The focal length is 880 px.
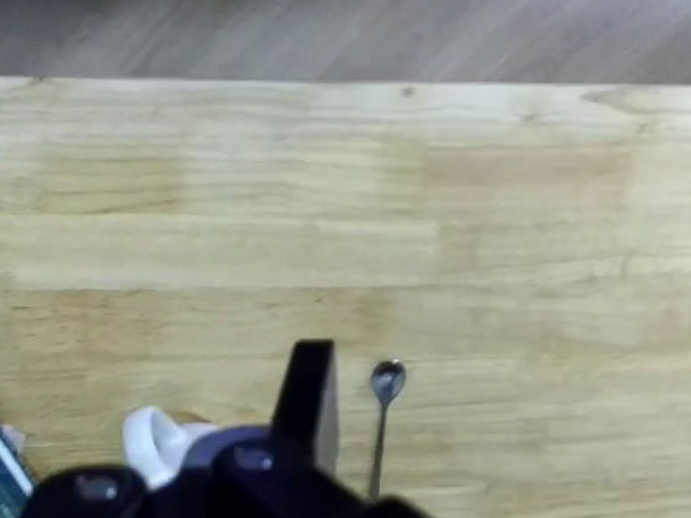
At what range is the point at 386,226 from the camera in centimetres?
59.9

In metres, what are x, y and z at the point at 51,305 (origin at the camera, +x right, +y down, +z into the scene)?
(-0.193, 0.031, 0.600)

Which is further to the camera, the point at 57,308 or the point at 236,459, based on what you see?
the point at 57,308

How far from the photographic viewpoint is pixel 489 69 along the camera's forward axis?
126.0cm

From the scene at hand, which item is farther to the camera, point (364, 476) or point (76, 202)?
point (364, 476)

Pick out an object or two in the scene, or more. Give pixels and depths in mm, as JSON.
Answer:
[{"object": "mug", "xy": [154, 442], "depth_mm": 523}, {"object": "spoon", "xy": [380, 423], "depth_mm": 626}]

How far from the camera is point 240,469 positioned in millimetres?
113

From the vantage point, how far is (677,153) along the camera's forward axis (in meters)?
0.596

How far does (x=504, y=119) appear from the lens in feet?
1.929

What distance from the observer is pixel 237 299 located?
1.982 feet

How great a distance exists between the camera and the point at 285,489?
0.110 meters

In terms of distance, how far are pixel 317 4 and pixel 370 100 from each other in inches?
27.79

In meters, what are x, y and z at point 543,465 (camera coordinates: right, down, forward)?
(0.146, 0.153, 0.639)

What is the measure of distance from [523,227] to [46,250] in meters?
0.318

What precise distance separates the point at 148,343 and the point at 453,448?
0.227m

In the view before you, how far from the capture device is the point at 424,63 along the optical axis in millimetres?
1257

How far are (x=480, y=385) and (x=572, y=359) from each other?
69 mm

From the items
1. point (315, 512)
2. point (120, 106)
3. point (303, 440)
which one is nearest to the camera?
point (315, 512)
